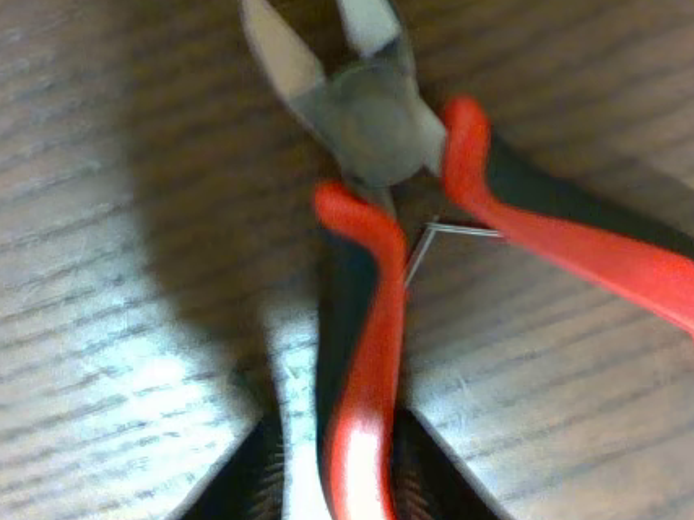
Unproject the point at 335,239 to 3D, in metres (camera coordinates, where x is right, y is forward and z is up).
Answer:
(-0.002, 0.075, 0.003)

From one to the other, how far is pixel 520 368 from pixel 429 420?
0.75 inches

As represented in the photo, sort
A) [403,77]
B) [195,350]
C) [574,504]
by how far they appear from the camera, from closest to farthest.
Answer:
[403,77] → [195,350] → [574,504]

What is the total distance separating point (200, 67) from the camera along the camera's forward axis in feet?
0.228

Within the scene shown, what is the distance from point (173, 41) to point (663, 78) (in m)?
0.068

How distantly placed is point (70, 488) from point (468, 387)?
0.077 metres

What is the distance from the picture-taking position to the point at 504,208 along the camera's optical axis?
6.9cm

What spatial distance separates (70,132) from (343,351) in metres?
0.050

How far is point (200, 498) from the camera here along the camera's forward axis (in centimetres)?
6.3

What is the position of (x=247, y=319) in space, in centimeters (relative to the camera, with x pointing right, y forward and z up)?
(-1.6, 8.6, -1.0)

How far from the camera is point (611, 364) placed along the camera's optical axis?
95 millimetres

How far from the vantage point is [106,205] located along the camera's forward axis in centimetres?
7.6

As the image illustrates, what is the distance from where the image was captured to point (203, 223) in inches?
3.09

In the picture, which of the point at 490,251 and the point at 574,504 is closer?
the point at 490,251

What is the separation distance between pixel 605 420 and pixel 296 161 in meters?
0.076

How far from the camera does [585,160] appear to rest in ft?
0.258

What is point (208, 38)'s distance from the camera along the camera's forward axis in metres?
0.068

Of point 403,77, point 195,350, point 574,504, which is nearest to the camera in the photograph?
point 403,77

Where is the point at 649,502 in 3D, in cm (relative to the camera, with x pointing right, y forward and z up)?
(6.3, 11.1, -5.1)

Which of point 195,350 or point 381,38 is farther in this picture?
point 195,350

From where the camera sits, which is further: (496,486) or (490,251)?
(496,486)

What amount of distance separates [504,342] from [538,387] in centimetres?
1.3

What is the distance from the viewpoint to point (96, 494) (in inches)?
3.91
